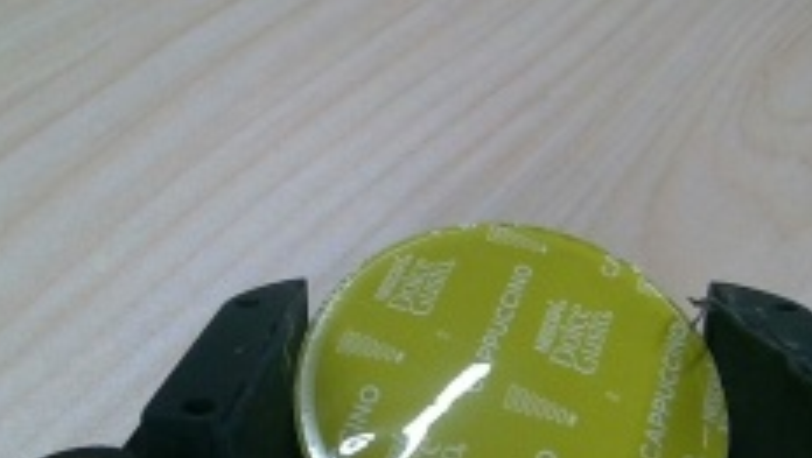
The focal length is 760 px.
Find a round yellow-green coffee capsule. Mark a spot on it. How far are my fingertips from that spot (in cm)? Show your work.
Where the fingertips would meet: at (506, 355), depth ≈ 11.4 cm
Round yellow-green coffee capsule: at (509, 400), depth ≈ 8.1 cm
Ahead = object depth - fingertip depth = 8.1 - 11.4 = -3.3 cm
Right of the fingertips ≈ -0.2 cm
Down from the fingertips ≈ 0.3 cm
Total distance = √(ahead² + right² + down²) = √((-3.3)² + (-0.2)² + 0.3²) = 3.3 cm
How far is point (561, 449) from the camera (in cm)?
7.8
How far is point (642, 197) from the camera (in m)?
0.158
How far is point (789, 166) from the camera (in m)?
0.167
